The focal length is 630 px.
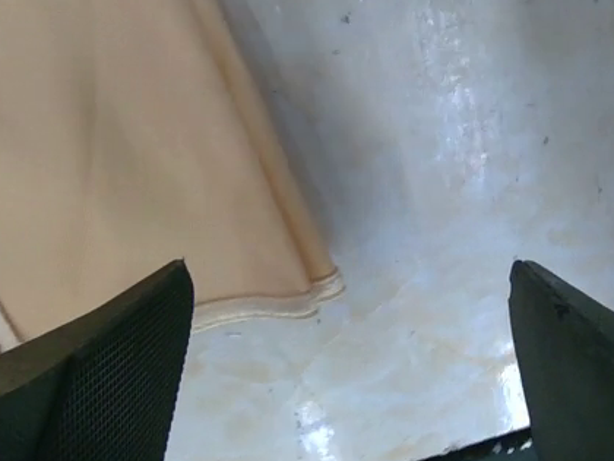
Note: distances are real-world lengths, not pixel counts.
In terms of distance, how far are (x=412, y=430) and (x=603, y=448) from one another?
0.141 m

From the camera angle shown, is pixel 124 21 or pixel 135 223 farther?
pixel 135 223

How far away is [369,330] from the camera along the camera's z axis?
0.210 meters

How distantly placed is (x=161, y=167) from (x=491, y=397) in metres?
0.139

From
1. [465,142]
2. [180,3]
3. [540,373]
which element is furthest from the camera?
[465,142]

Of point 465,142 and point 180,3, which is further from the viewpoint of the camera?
point 465,142

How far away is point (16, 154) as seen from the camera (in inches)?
7.03

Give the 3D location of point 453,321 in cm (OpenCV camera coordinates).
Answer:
(5.0, 3.0, 21.1)

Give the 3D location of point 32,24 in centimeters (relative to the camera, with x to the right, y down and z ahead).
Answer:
(-7.1, -5.4, 16.6)

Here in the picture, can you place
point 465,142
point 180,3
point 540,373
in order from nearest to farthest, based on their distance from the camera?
point 540,373, point 180,3, point 465,142

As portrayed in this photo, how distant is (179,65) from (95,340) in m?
0.096

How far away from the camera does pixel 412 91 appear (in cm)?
18.0

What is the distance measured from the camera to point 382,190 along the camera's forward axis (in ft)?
0.627

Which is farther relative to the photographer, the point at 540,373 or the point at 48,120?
the point at 48,120

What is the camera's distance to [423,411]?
224 millimetres

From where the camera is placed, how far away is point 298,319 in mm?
206

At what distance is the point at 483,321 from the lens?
0.212 meters

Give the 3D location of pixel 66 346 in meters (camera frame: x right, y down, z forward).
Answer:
(-0.035, 0.017, 0.096)

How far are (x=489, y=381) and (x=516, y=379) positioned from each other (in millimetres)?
10

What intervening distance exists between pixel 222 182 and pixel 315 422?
0.302 feet

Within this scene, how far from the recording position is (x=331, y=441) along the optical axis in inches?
8.89

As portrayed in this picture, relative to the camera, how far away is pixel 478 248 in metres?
0.201

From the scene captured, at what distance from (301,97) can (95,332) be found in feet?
0.324
